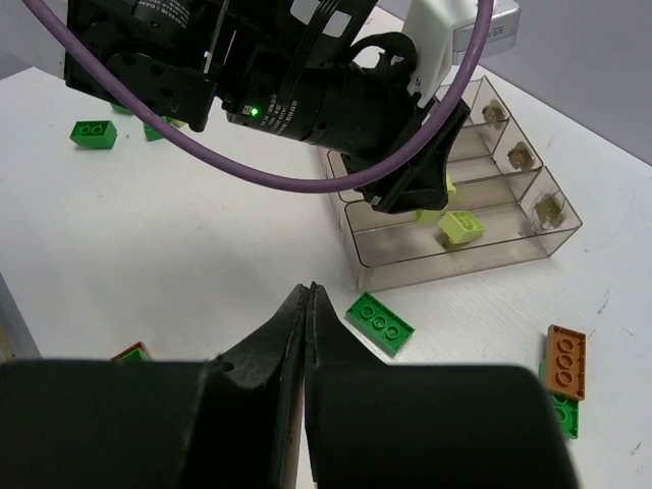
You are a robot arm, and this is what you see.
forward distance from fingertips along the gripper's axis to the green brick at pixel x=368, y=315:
13 cm
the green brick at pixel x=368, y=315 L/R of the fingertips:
right
